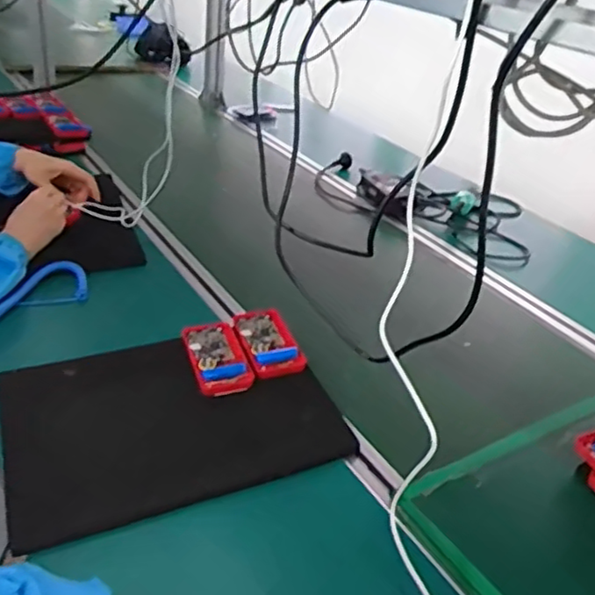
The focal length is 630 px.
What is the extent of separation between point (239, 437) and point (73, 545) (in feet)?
0.653

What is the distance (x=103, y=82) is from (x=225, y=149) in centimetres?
64.6

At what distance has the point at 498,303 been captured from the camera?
3.343ft

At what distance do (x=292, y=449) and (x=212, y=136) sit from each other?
1.331m

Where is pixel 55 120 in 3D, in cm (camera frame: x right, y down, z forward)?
(-50.5, -36.9, 131.1)

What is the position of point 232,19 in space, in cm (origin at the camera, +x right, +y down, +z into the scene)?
(-11.8, -50.9, 115.2)

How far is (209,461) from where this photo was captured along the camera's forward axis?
65.6 centimetres

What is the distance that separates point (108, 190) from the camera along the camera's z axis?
109.5 centimetres

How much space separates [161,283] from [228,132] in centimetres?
93.8

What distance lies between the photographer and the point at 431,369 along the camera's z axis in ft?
3.344

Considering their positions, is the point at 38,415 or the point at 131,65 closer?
the point at 38,415

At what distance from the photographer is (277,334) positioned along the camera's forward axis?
2.644ft

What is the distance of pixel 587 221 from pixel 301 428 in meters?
1.922

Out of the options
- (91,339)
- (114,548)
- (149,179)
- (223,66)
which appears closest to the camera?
(114,548)

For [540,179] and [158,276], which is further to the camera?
[540,179]

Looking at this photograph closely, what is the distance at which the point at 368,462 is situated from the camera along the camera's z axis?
66.2 cm

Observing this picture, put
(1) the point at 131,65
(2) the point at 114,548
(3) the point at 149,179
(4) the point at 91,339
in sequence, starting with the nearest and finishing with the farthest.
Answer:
1. (2) the point at 114,548
2. (4) the point at 91,339
3. (3) the point at 149,179
4. (1) the point at 131,65

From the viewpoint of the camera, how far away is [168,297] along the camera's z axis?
3.072ft

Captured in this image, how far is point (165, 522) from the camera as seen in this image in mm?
587

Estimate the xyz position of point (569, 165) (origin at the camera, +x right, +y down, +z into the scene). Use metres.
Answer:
(0.955, -0.464, 2.208)

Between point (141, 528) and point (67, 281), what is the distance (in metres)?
0.434

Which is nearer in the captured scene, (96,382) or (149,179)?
(96,382)

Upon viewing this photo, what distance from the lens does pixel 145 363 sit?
77.9 cm
